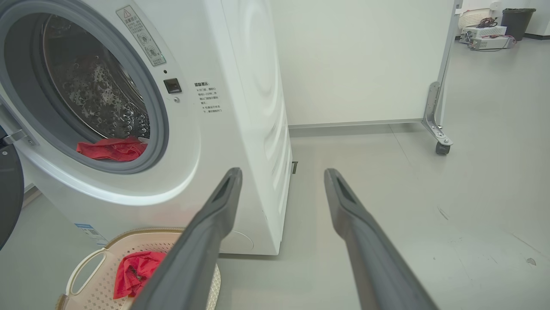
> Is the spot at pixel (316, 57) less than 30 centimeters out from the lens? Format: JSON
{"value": false}
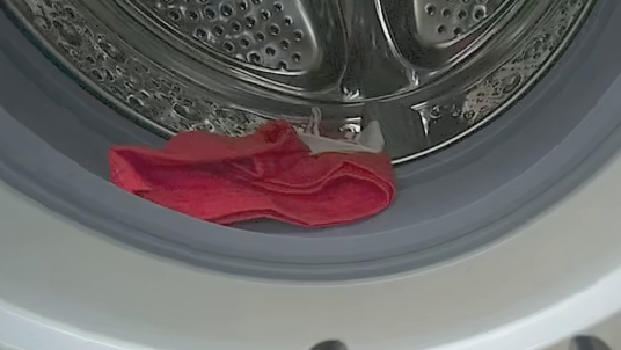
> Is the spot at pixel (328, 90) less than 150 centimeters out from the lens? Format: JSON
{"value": true}
